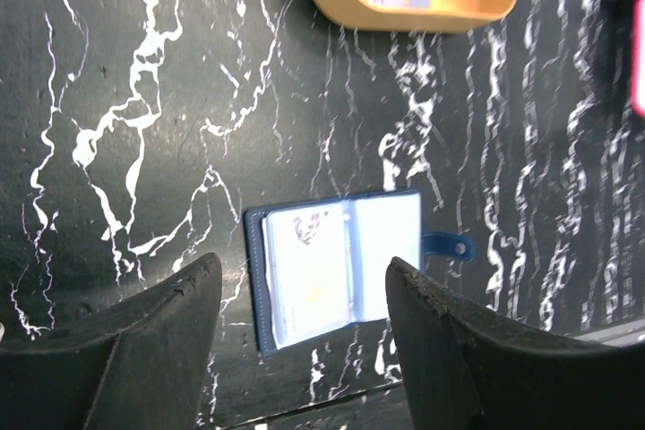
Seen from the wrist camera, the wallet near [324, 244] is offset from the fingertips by 0.014 metres to the right.
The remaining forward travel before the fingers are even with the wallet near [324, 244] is 0.083 metres.
